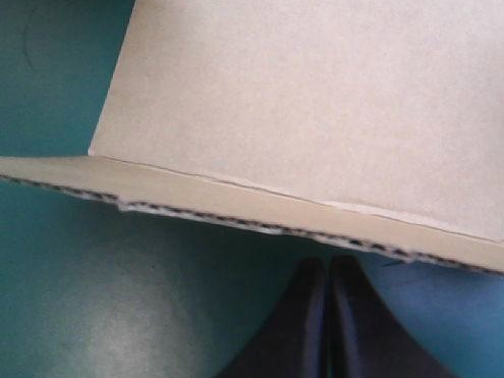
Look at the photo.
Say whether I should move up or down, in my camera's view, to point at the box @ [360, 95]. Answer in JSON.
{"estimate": "up"}

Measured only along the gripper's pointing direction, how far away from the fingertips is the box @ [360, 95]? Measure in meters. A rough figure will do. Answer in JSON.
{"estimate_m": 0.10}

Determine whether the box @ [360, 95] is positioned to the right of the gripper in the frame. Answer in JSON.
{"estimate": true}

